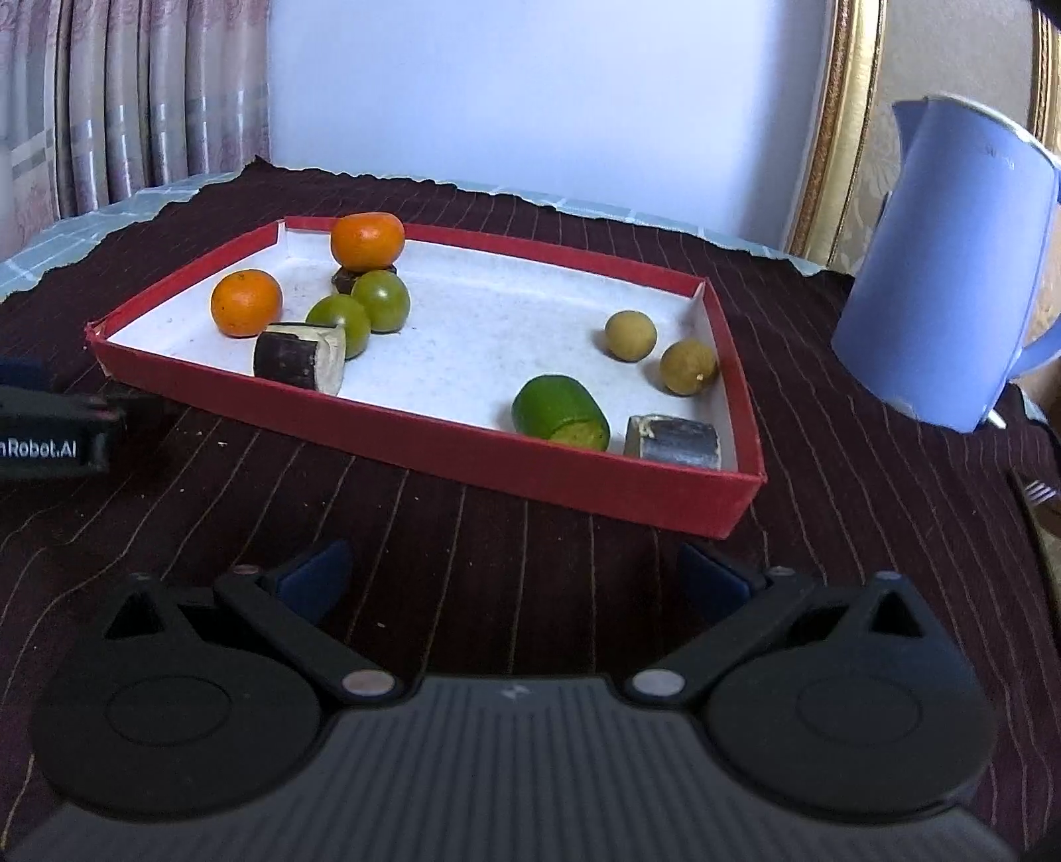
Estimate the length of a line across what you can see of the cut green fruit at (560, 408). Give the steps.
Physical span ~ 3.5 cm
Edge pixels: (514, 398), (607, 420)
Span in pixels = sqrt((607 - 514)**2 + (420 - 398)**2) = 96 px
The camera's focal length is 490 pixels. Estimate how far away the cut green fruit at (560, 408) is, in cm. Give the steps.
Distance from the camera = focal length * physical span / span in pixels = 490 * 3.5 / 96 = 17.9 cm
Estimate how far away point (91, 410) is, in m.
0.119
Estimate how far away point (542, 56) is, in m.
0.690
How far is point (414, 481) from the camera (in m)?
0.178
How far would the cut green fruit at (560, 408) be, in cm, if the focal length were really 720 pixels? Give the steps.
Distance from the camera = focal length * physical span / span in pixels = 720 * 3.5 / 96 = 26.2 cm
